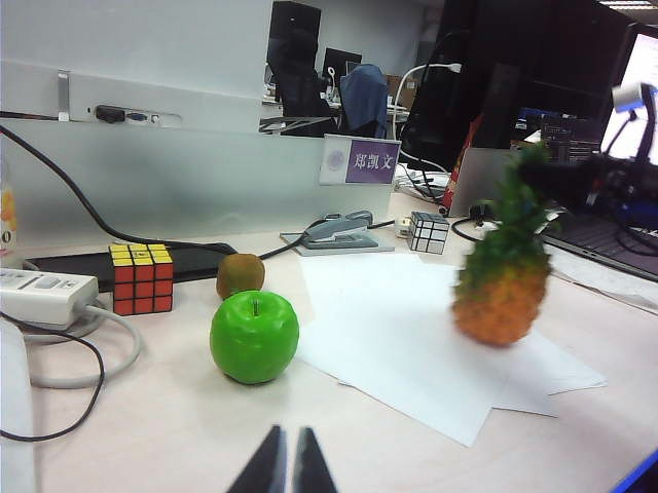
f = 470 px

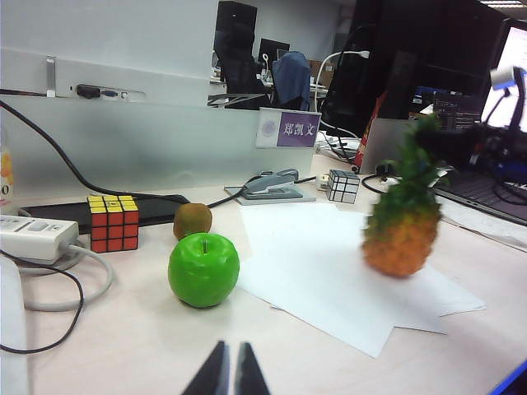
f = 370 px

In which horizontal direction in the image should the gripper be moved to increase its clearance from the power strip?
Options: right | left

right

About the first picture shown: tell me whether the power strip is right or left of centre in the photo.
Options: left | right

left

